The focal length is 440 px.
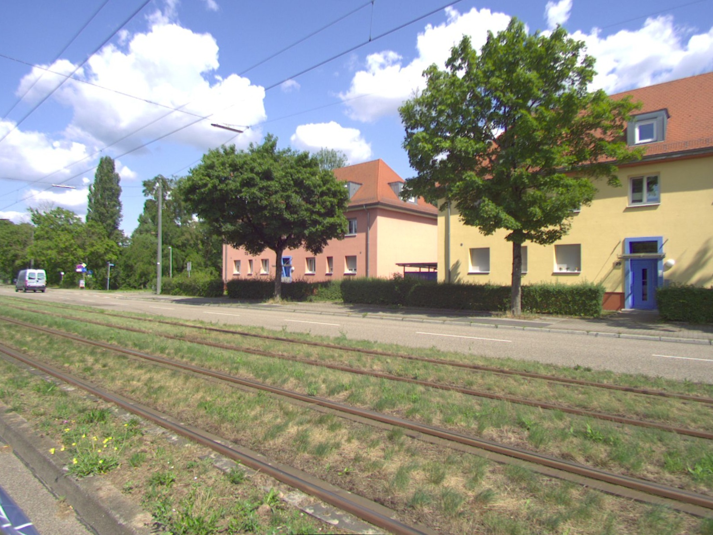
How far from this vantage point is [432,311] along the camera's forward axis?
21780 mm

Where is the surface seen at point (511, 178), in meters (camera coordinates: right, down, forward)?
(6.20, -3.50, 18.12)

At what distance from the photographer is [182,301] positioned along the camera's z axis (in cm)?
3212

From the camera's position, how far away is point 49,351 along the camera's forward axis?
810cm

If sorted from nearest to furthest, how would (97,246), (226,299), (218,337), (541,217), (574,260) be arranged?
(218,337) → (541,217) → (574,260) → (226,299) → (97,246)

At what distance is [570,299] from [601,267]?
4110 millimetres

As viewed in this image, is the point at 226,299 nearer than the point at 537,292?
No

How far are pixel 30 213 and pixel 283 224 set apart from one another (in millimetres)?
68293

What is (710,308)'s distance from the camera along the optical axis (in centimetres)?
1545

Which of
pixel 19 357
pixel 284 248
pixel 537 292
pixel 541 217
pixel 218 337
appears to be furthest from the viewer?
pixel 284 248

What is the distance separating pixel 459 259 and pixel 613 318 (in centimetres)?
931

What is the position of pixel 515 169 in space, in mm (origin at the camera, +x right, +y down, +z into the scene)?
(6438, -3891, 18328)

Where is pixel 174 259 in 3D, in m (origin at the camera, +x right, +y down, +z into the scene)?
(-25.90, -1.12, 62.31)

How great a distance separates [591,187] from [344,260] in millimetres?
20639

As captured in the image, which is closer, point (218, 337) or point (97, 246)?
point (218, 337)

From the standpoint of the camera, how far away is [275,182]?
79.7 ft

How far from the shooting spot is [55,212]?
6733cm

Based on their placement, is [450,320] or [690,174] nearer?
[450,320]

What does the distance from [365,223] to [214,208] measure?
1185 cm

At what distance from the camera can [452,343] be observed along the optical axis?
1095 cm

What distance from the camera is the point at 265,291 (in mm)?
30777

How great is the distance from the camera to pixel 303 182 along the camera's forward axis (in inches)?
1001

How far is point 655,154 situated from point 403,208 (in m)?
17.5
